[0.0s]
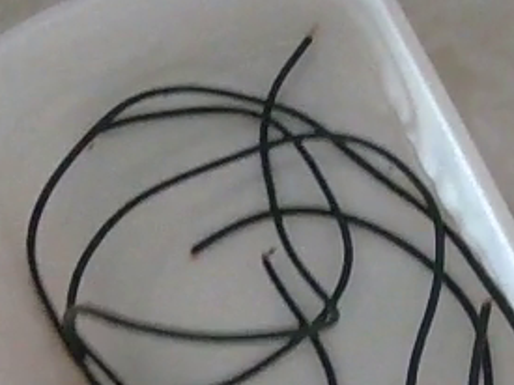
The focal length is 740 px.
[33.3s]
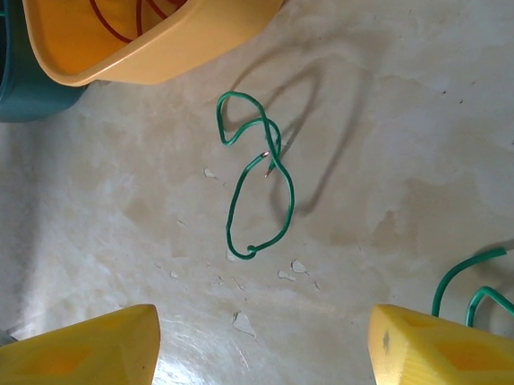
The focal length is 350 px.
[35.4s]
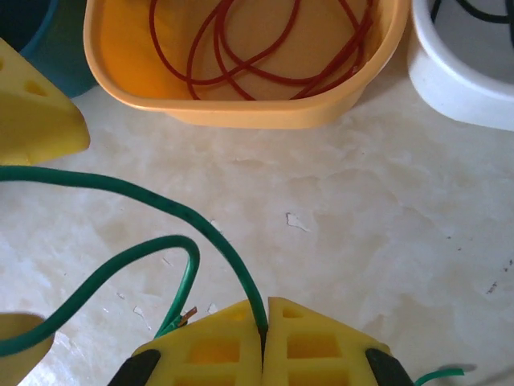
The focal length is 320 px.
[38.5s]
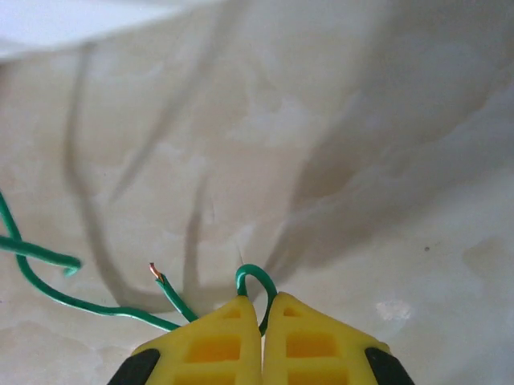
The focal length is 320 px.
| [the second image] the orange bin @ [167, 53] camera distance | 7.0 in |
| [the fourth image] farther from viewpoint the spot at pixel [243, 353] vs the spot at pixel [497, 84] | the spot at pixel [497, 84] |
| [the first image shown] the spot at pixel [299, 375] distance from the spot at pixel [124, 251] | 3.3 in |
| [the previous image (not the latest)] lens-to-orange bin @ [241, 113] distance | 5.8 in |
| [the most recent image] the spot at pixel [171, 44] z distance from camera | 3.6 in |
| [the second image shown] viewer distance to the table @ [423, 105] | 6.2 in |
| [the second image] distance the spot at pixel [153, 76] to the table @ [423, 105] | 5.9 in |
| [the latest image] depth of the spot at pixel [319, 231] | 3.8 in |
